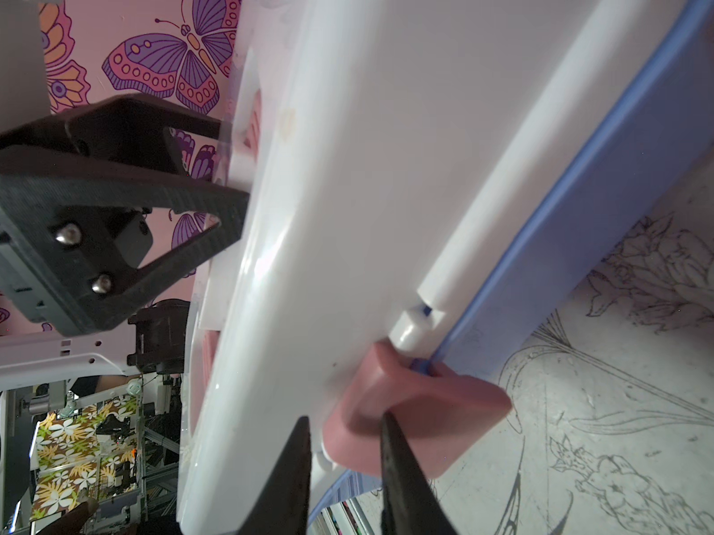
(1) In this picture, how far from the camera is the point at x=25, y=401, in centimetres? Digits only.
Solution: 70.3
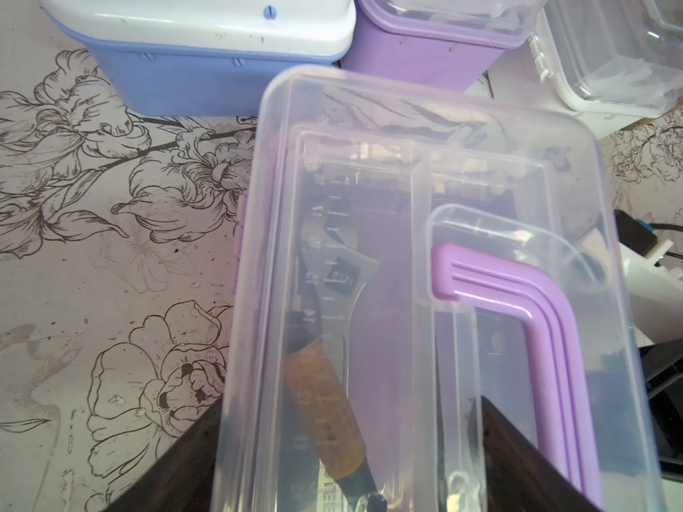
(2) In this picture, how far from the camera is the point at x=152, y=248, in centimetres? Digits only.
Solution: 19.0
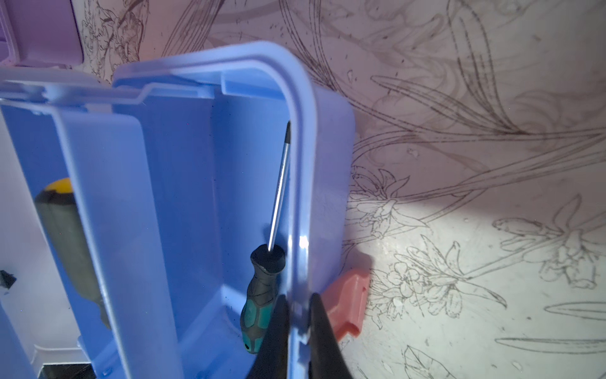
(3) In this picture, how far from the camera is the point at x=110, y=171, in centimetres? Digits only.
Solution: 8.4
